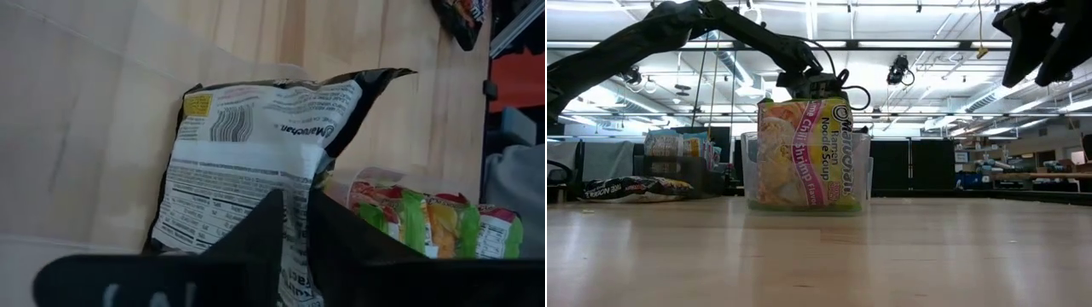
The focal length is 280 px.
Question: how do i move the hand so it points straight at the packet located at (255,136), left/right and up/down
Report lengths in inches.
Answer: You'd go 0.8 in left and 0.9 in up.

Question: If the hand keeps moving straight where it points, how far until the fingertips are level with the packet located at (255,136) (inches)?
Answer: Roughly 0.9 in.

